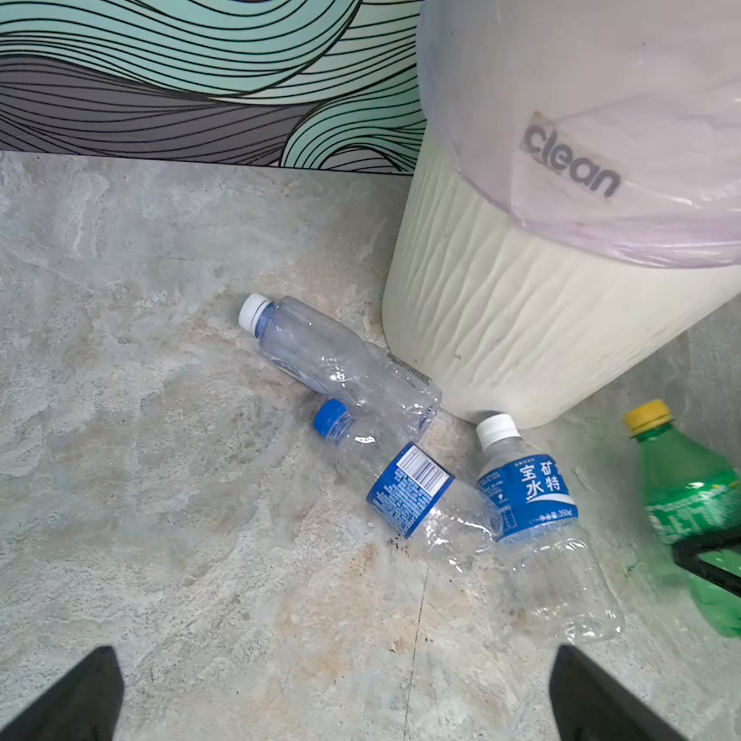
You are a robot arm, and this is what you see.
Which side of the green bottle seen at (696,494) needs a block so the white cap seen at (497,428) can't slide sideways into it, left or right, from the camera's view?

left

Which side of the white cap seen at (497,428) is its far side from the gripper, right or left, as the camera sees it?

right

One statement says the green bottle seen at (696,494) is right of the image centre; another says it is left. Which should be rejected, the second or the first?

the second

